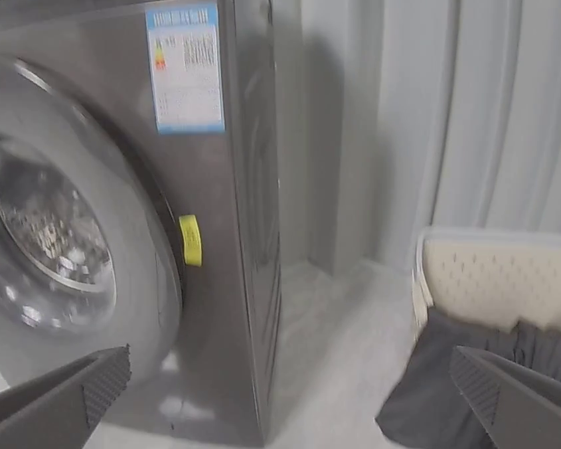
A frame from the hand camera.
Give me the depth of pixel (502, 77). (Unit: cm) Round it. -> About 72 cm
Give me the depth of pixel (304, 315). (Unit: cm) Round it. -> About 93 cm
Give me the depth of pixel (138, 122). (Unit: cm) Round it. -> About 31 cm
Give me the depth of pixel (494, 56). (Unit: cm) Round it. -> About 71 cm
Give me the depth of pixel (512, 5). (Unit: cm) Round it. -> About 63 cm
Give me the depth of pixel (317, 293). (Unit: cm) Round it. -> About 101 cm
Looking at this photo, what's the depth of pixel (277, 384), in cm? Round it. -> About 74 cm
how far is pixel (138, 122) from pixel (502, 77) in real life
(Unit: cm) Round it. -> About 85 cm
